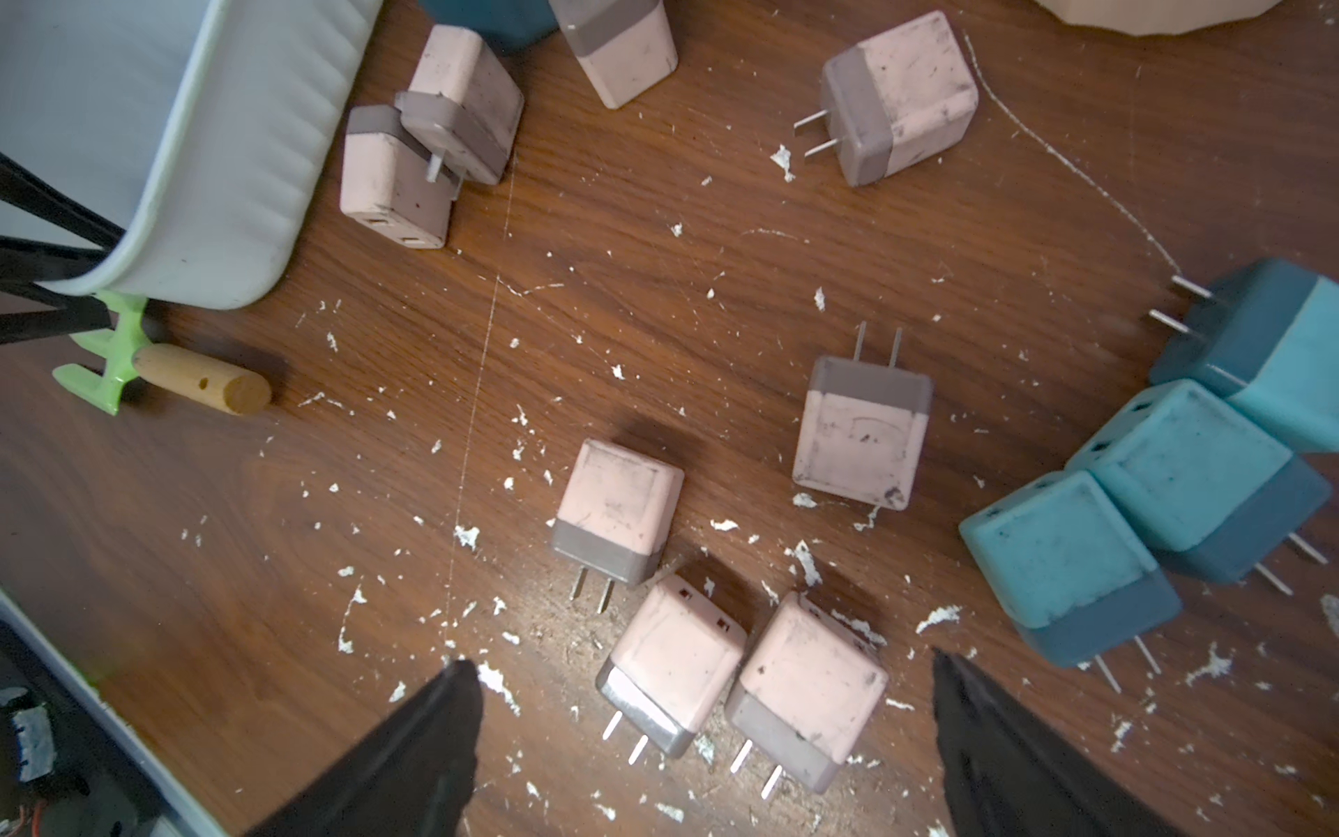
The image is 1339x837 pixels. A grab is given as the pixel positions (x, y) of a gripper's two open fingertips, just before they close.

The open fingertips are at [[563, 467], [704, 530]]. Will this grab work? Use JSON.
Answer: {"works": true}

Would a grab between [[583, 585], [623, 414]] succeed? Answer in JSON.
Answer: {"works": true}

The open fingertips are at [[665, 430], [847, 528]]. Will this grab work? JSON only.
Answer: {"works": false, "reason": "slips"}

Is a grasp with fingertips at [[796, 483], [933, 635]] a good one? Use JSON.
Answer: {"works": false, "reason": "finger_hits_object"}

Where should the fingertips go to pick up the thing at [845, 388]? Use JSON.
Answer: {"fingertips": [[773, 416], [941, 455]]}

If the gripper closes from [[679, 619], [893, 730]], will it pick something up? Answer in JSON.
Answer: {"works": false, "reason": "finger_hits_object"}

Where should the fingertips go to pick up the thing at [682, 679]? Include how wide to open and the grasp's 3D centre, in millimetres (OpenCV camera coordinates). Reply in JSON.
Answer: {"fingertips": [[732, 746], [746, 578]], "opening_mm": 60, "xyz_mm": [21, 88, 184]}

